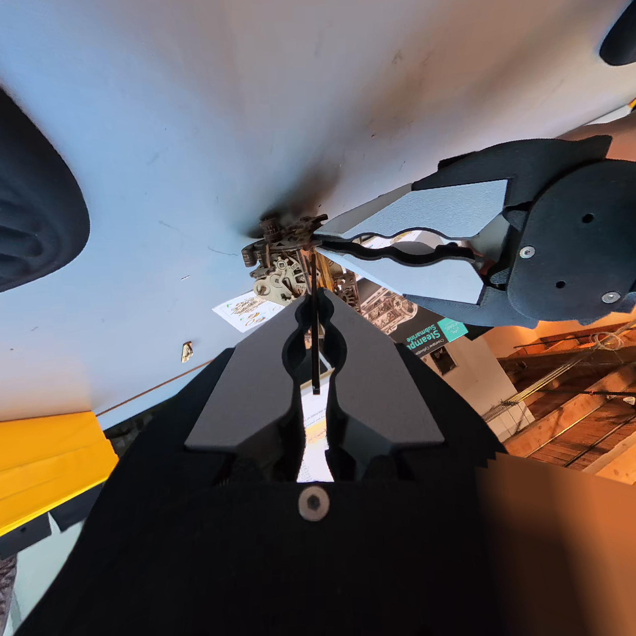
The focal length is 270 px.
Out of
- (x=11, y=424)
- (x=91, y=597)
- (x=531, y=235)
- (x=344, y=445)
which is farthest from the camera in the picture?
(x=11, y=424)

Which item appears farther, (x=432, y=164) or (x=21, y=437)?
(x=21, y=437)

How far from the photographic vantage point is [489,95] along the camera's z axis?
182 millimetres

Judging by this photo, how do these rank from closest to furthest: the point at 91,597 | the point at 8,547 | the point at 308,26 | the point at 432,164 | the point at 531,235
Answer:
the point at 91,597 < the point at 308,26 < the point at 531,235 < the point at 432,164 < the point at 8,547

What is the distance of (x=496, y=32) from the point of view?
0.451 ft

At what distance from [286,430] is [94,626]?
4.3 cm

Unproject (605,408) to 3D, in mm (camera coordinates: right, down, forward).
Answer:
(4313, 1361, 4010)

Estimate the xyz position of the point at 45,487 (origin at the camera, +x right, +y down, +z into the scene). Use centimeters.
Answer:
(-29.6, 18.4, 29.0)

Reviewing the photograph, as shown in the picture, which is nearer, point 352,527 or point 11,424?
point 352,527

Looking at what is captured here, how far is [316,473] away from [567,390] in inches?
238.24

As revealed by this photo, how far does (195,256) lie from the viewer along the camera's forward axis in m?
0.186

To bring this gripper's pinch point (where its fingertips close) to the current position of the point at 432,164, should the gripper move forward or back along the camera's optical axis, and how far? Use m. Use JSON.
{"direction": "forward", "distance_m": 0.076}

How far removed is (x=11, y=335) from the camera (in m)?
0.169

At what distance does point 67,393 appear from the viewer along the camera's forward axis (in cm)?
29.9

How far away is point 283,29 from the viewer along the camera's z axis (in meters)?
0.094

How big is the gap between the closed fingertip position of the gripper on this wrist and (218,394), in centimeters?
8.8

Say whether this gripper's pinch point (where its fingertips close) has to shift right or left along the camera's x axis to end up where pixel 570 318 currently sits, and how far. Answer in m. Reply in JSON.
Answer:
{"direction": "right", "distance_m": 0.130}

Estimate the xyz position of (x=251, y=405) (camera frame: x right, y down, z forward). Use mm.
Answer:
(-18, 24, 74)

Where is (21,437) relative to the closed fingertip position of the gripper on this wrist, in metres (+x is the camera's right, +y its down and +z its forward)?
(-0.329, 0.146, 0.144)

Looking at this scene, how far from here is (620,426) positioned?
3.553 m

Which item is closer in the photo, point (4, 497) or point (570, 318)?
point (570, 318)

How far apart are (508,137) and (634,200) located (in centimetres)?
19.9

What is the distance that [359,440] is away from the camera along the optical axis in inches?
2.67

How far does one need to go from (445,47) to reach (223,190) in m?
0.132

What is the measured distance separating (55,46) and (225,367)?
0.329 ft

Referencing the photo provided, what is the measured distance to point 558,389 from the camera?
4.770 meters

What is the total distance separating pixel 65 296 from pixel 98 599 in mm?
179
